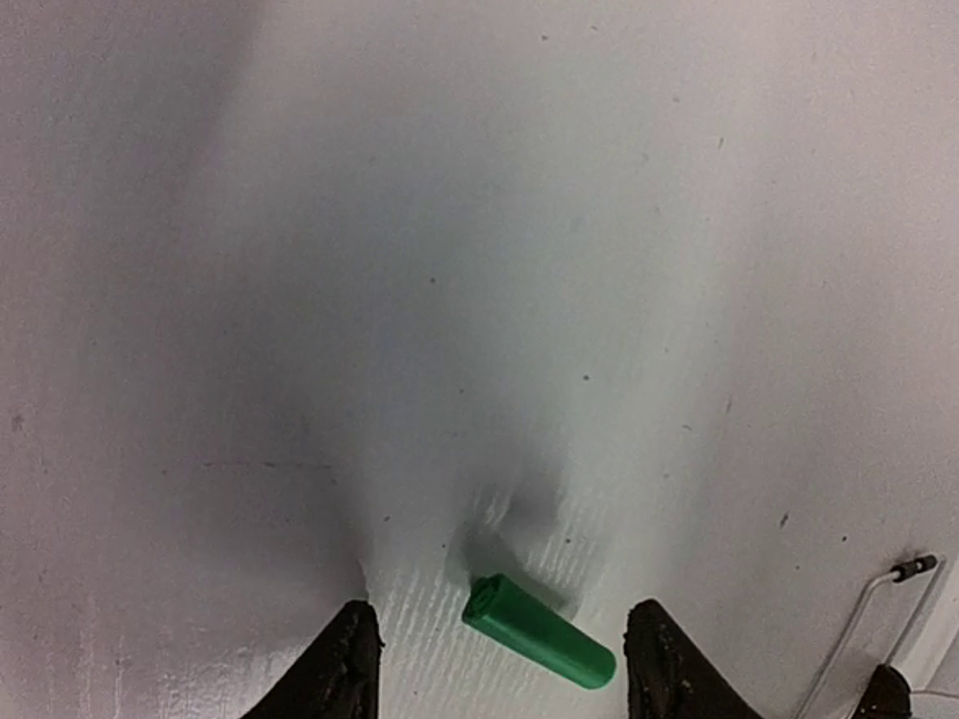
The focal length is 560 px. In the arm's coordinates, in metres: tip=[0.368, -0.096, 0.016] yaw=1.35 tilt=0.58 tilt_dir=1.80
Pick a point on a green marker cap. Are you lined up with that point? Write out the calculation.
Green marker cap: pixel (502, 611)
Where the gripper would land: (499, 610)
Gap right in the picture ≈ 0.000 m
Gap up in the picture ≈ -0.001 m
Picture right, in the arm's axes = (cos(yaw), sin(yaw)) = (cos(1.35), sin(1.35)) = (0.219, 0.976)
Picture up, in the arm's axes = (-sin(yaw), cos(yaw)) = (-0.976, 0.219)
Move = gap right × picture right + gap up × picture up = 0.000 × (0.219, 0.976) + (-0.001) × (-0.976, 0.219) = (0.001, 0.000) m
Target = tip + move = (0.368, -0.096) + (0.001, 0.000) = (0.369, -0.096) m
Distance to move = √(0.001² + 0.000²) = 0.001 m
Lined up (within 0.02 m)? 0.001 < 0.02, so yes
